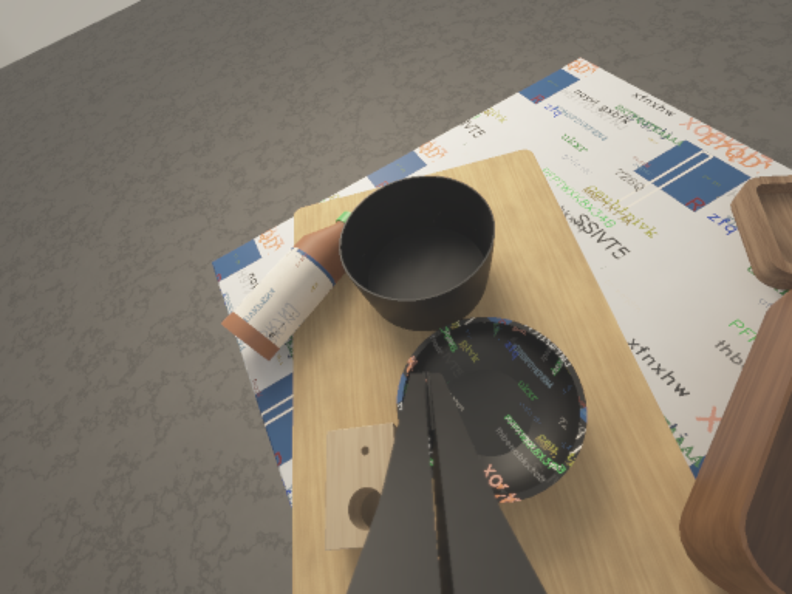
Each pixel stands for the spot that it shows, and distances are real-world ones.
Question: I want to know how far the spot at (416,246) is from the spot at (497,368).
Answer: 6.1 inches

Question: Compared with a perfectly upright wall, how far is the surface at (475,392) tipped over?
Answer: 90 deg

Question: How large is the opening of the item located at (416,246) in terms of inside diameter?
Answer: 5.2 inches

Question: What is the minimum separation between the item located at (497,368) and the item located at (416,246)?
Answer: 0.5 inches

